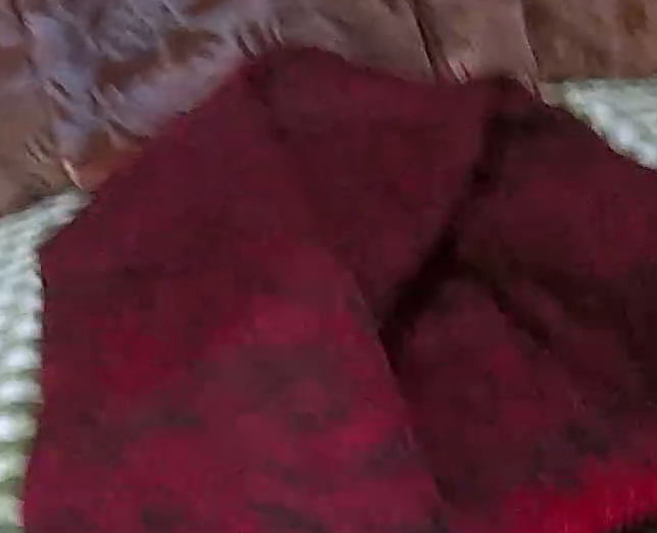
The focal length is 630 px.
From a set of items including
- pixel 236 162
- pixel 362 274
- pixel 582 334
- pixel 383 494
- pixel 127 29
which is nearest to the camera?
pixel 383 494

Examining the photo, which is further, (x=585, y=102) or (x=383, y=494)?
(x=585, y=102)

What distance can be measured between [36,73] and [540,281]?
1.453 feet

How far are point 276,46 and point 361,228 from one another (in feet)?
0.962

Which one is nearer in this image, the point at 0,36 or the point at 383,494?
the point at 383,494

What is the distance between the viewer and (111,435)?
191mm

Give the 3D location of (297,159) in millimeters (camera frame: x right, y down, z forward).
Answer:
(-19, -69, 396)

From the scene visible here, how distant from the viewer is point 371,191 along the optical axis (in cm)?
33.9

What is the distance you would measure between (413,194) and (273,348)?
17.3 centimetres

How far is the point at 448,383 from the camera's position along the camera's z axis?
226mm

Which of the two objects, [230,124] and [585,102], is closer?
[230,124]

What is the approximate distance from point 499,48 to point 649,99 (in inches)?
6.31

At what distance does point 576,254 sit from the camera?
23.3 cm

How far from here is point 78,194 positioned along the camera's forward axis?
528 mm

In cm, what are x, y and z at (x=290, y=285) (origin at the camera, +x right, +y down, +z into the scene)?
(-1.2, 0.6, 19.3)

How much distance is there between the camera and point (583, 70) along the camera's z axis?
627mm

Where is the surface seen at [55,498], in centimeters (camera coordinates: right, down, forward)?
(-9.3, 7.5, 18.7)

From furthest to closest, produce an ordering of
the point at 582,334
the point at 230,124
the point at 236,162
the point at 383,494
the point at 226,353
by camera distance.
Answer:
the point at 230,124 → the point at 236,162 → the point at 582,334 → the point at 226,353 → the point at 383,494

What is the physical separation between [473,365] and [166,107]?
437 mm

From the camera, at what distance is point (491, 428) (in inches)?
7.45

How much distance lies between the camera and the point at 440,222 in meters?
0.297

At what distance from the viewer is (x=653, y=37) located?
0.625 meters

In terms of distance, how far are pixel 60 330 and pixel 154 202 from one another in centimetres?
10.0
